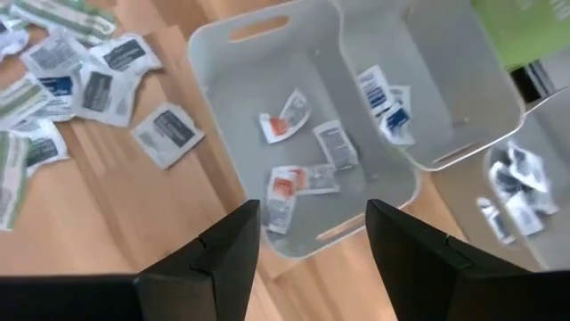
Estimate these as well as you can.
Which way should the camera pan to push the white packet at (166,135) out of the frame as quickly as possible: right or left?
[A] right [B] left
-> A
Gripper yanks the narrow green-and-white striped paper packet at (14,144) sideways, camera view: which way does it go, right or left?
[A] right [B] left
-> A
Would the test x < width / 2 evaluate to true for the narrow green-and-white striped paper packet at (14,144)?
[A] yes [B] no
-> A
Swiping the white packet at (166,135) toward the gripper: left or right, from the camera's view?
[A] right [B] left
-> A
